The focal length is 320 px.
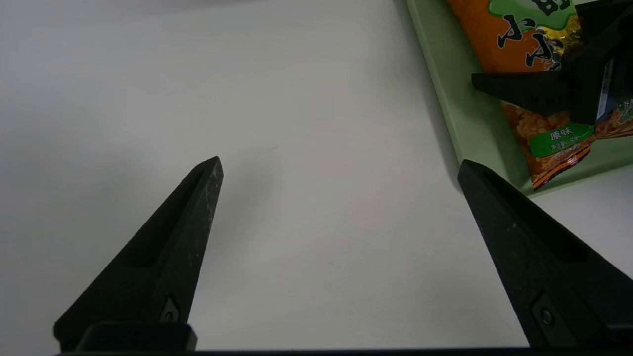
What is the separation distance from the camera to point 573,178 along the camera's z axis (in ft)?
0.930

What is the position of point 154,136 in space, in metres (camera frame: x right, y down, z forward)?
(-0.122, -0.033, 0.240)

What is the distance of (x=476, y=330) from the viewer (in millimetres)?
252

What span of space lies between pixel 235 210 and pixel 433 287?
166mm

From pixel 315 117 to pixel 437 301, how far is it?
176 mm

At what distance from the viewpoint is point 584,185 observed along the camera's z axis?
0.285m

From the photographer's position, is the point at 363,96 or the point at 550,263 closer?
the point at 550,263

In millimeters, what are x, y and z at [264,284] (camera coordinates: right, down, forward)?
(-38, 77, 235)

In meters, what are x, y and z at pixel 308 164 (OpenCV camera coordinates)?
(-0.006, -0.012, 0.253)

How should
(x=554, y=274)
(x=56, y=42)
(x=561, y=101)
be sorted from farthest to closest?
1. (x=56, y=42)
2. (x=561, y=101)
3. (x=554, y=274)

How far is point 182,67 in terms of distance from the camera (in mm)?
251

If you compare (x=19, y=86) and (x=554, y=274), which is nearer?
(x=554, y=274)

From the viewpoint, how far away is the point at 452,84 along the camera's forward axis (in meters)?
0.279

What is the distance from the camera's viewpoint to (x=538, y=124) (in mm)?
248

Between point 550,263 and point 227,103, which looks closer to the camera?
point 550,263

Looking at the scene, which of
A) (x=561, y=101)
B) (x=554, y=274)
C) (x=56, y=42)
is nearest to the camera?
(x=554, y=274)

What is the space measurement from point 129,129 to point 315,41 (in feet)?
0.536

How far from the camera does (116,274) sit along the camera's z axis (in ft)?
0.232

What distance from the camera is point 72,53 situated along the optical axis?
9.47 inches

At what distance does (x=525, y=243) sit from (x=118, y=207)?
9.67 inches

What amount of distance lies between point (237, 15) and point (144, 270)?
250 millimetres

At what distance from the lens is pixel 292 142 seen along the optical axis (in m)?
0.254

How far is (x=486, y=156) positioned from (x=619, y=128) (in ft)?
0.317
